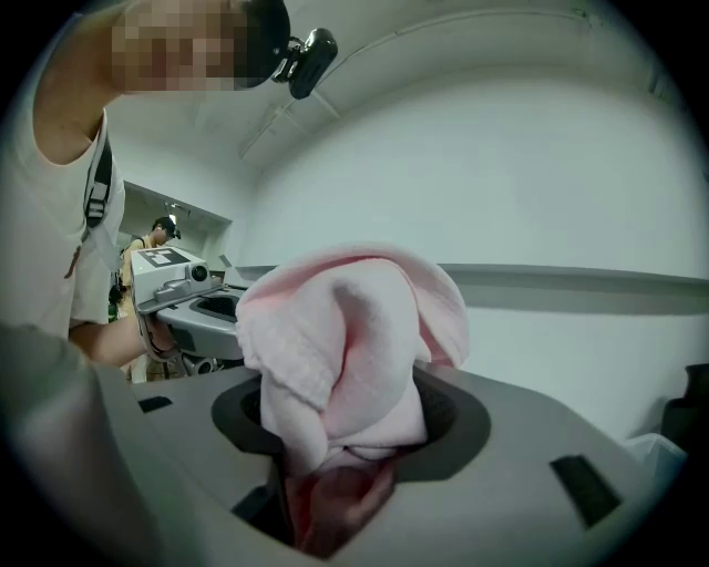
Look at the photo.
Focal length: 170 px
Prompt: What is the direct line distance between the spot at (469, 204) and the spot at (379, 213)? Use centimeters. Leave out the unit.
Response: 44

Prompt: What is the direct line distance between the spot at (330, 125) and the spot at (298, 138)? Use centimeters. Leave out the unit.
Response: 44

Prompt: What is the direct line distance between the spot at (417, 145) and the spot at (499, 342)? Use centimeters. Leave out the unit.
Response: 109

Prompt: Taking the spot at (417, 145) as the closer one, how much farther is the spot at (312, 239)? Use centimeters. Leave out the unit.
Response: 36

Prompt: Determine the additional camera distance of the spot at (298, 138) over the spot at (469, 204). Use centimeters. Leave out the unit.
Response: 100

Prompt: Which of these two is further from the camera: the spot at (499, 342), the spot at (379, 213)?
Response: spot at (379, 213)

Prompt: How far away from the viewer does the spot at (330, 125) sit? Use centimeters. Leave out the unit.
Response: 139

